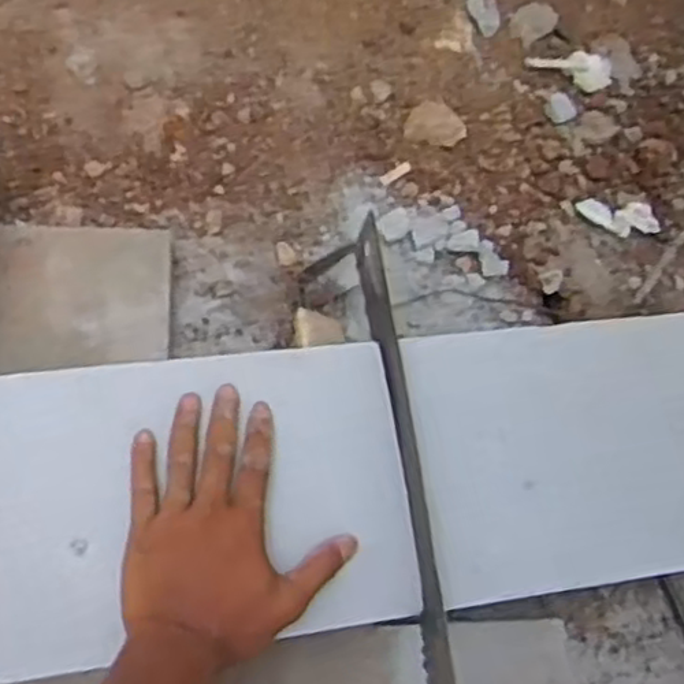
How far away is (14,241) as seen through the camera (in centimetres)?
72.7

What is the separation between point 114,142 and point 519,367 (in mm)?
423

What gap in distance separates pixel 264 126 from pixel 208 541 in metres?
0.443

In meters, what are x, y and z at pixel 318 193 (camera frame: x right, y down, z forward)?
(-0.022, -0.138, 0.839)

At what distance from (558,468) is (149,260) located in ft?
1.193

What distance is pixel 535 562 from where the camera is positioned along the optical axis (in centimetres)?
62.5

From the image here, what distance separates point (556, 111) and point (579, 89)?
0.167ft

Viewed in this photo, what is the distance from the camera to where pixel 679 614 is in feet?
2.362

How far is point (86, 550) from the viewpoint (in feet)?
1.877

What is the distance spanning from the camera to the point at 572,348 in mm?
662

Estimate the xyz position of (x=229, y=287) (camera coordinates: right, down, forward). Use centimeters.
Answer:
(-9.9, -4.7, 78.1)

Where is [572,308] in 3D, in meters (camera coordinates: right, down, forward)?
(0.215, -0.030, 0.828)

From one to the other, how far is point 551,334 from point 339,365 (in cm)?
16.0

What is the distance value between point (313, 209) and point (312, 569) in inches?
14.77

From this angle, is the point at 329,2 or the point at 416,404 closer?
the point at 416,404

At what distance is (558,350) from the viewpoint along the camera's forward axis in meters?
0.659

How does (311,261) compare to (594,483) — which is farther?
(311,261)

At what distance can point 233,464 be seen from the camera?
0.592 metres

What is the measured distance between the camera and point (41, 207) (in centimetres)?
76.6

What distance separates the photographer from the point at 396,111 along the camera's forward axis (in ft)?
2.924

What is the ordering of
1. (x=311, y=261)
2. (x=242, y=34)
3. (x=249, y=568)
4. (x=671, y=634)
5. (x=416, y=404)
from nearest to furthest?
(x=249, y=568)
(x=416, y=404)
(x=671, y=634)
(x=311, y=261)
(x=242, y=34)

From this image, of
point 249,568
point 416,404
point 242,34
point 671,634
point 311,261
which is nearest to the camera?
point 249,568

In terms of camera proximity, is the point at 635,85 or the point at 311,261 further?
the point at 635,85
